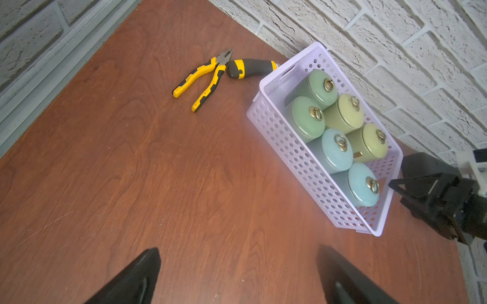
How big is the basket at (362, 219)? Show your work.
True size ~ 34.4 cm
Edges: (276, 69), (387, 215)
Size in the image = sqrt((387 - 276)**2 + (215 - 69)**2) = 183 px
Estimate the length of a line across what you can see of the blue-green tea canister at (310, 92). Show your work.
True size ~ 7.7 cm
Edges: (299, 82), (326, 108)
Size in the image = sqrt((326 - 299)**2 + (108 - 82)**2) = 37 px
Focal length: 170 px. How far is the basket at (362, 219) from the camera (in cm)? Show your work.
Depth = focal length * true size / size in the image = 170 * 34.4 / 183 = 32.0 cm
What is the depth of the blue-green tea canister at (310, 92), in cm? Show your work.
Depth = focal length * true size / size in the image = 170 * 7.7 / 37 = 35.4 cm
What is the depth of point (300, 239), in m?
0.339
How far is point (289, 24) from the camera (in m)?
0.438
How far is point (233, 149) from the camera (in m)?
0.335
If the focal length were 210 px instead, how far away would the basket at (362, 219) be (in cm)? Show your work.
Depth = focal length * true size / size in the image = 210 * 34.4 / 183 = 39.5 cm
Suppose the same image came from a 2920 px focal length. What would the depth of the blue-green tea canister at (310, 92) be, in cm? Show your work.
Depth = focal length * true size / size in the image = 2920 * 7.7 / 37 = 607.7 cm
